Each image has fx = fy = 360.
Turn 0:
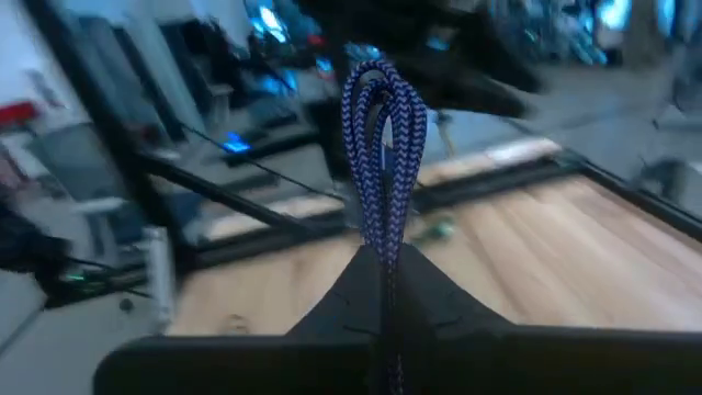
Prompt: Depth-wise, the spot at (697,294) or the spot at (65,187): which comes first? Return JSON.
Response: {"result": "spot at (697,294)"}

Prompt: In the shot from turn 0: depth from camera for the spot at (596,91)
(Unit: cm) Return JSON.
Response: {"result_cm": 325.8}

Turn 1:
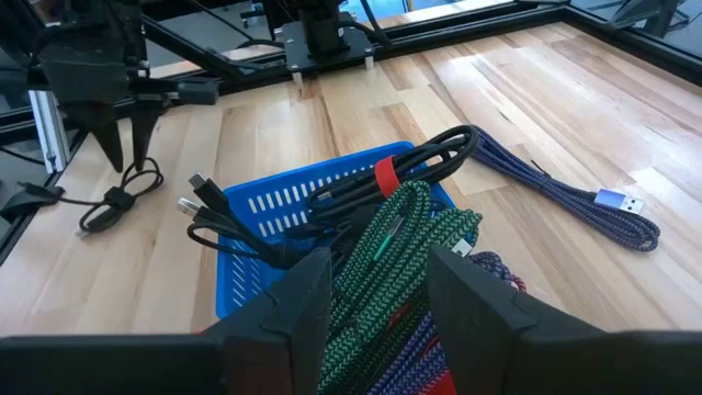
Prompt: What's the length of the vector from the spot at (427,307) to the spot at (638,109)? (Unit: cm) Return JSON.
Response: {"result_cm": 36.1}

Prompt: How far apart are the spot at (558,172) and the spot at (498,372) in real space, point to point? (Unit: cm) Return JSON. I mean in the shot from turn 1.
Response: {"result_cm": 29.9}

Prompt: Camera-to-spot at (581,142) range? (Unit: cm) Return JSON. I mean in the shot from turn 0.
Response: {"result_cm": 249.6}

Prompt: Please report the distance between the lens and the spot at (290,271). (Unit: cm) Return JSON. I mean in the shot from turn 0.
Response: {"result_cm": 57.7}

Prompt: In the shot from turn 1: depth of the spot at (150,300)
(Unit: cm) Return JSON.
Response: {"result_cm": 27.6}

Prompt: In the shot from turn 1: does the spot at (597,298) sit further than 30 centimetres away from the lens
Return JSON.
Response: {"result": false}

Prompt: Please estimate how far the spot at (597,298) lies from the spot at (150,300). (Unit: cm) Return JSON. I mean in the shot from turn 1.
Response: {"result_cm": 31.9}

